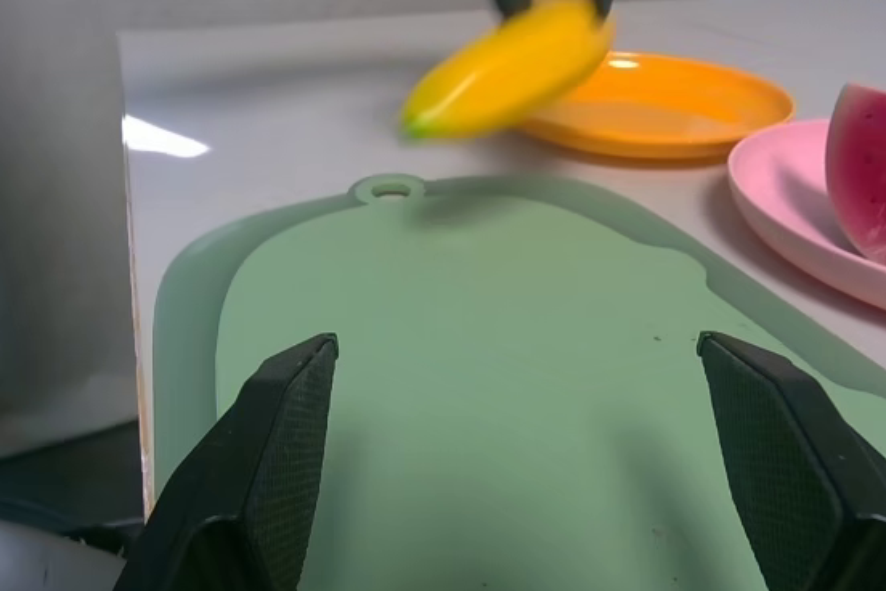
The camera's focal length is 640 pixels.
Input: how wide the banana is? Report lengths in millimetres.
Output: 36 millimetres.
